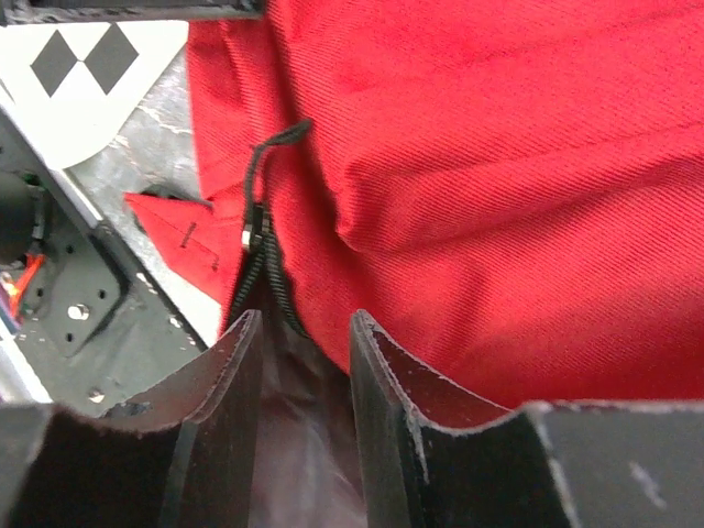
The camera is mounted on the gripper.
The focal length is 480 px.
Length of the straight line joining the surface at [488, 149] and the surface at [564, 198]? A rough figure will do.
~25 millimetres
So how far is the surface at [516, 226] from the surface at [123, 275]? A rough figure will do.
~234 millimetres
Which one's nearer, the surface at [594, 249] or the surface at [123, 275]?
The surface at [594, 249]
